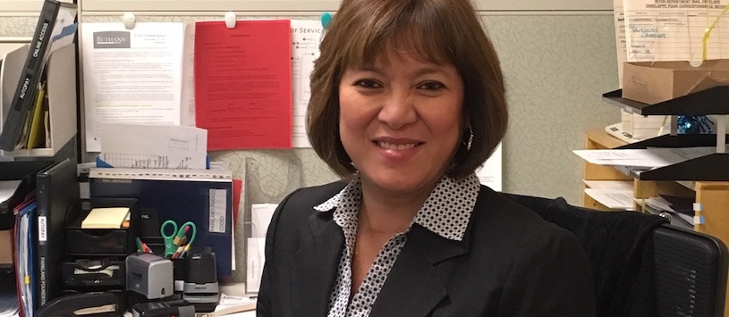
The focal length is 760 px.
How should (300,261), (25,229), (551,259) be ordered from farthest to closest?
(25,229)
(300,261)
(551,259)

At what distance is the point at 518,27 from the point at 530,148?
0.97 feet

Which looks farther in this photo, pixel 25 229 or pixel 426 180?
pixel 25 229

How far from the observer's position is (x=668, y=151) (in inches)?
56.1

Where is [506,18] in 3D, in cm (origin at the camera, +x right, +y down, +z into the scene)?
(34, -34, 181)

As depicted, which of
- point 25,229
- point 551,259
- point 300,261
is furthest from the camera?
point 25,229

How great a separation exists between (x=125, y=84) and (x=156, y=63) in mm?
85

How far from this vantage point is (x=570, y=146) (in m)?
1.85

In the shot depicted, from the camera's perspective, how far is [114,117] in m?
1.77

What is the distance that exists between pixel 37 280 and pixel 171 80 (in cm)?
53

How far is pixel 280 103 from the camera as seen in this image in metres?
1.80

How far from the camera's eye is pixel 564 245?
100 cm

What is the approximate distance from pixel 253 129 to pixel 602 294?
98 cm

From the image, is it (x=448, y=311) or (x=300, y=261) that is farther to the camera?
(x=300, y=261)

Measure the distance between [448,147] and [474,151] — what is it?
5cm

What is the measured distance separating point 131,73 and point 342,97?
2.77ft

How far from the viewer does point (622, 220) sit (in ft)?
3.53

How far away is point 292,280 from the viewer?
3.98ft

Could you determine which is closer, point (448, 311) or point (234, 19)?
point (448, 311)

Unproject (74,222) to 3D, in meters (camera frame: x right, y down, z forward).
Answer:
(-0.63, 0.14, 1.65)

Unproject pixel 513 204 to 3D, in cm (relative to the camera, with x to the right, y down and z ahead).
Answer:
(22, 7, 110)

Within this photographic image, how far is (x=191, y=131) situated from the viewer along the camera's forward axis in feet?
5.74

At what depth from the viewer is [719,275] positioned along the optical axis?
942 mm
